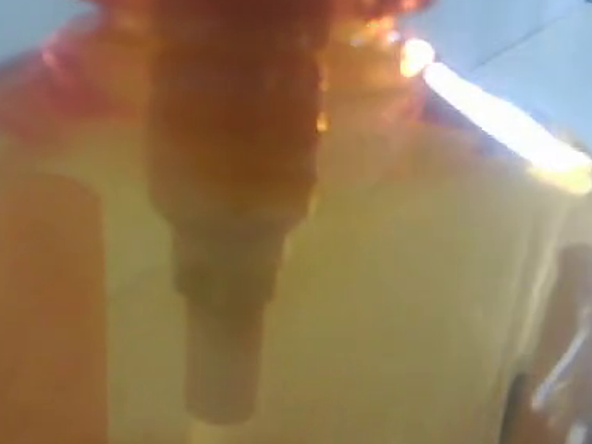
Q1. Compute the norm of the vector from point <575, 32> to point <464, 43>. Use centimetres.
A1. Approx. 44.0 centimetres.

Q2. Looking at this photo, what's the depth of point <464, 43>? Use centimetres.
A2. Approx. 94.1 centimetres.

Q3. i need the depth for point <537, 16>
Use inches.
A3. Approx. 48.9 inches.

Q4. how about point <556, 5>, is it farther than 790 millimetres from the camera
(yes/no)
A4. Yes.

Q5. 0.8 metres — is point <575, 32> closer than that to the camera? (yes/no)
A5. No.

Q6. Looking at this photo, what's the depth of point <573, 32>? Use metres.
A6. Approx. 1.294 metres.

